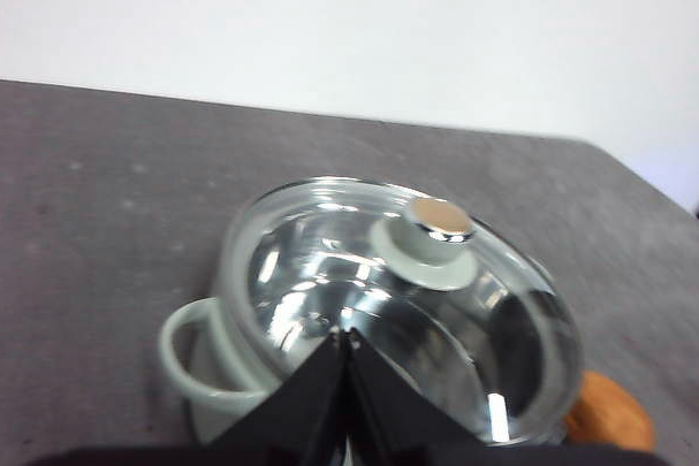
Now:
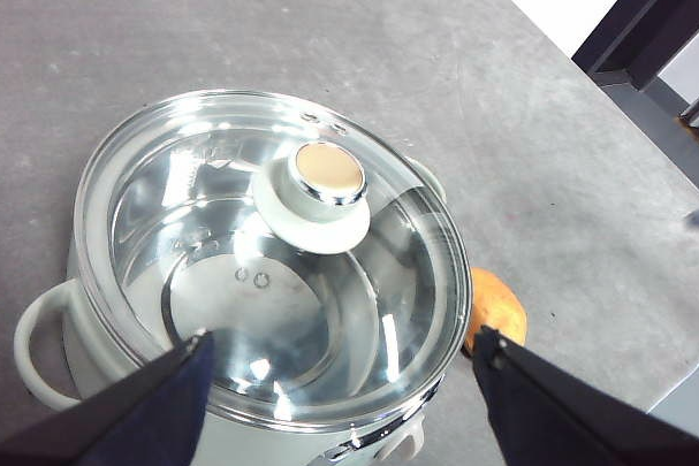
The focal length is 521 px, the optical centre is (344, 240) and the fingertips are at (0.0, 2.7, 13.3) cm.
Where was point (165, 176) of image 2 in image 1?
[296, 246]
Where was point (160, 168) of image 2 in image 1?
[294, 238]
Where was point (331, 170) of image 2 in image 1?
[443, 216]
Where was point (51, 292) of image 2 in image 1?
[194, 304]
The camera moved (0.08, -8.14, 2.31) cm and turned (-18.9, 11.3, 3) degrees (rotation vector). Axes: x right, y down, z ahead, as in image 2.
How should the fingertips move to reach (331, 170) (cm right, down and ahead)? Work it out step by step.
Match in image 1: (443, 216)
Lens distortion: small
Without the rotation = (443, 216) rotated by (18.9, -11.3, -3) degrees = (335, 33)
Parallax in y = 33 - 170 = -137 px
Pixels from centre = 33 - 240 = -207 px
Depth = (focal length * move down - pixels from centre * move ahead) / parallax = (521 * (-8.14) - (-207) * 2.31) / (-137) = (-4240.94 - (-478.17)) / (-137) = -3762.77 / (-137) = 27.5 cm
Right of the camera = (x - centre x) * depth / focal length = (331 - 344) * 27.5 / 521 = -0.7 cm
Down from the camera = (y - centre y) * depth / focal length = (170 - 240) * 27.5 / 521 = -3.7 cm
Offset = (right, down, depth) - fingertips = (-0.7, -3.7, 27.5) - (0.0, 2.7, 13.3) = (-0.7, -6.4, 14.2) cm
Between the fingers? no
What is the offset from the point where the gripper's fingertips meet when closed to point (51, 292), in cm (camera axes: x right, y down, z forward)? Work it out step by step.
Match in image 1: (194, 304)
Lens distortion: small
Without the rotation = (194, 304) rotated by (18.9, -11.3, -3) degrees = (70, 139)
Parallax in y = 139 - 292 = -153 px
Pixels from centre = 139 - 240 = -101 px
Depth = (focal length * move down - pixels from centre * move ahead) / parallax = (521 * (-8.14) - (-101) * 2.31) / (-153) = (-4240.94 - (-233.31)) / (-153) = -4007.63 / (-153) = 26.2 cm
Right of the camera = (x - centre x) * depth / focal length = (51 - 344) * 26.2 / 521 = -14.7 cm
Down from the camera = (y - centre y) * depth / focal length = (292 - 240) * 26.2 / 521 = 2.6 cm
Offset = (right, down, depth) - fingertips = (-14.7, 2.6, 26.2) - (0.0, 2.7, 13.3) = (-14.7, -0.1, 12.9) cm
Between the fingers? no
